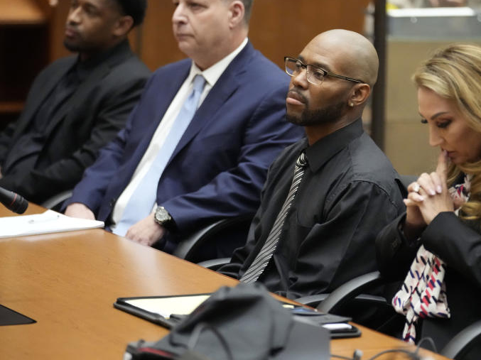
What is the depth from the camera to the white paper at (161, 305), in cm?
415.6
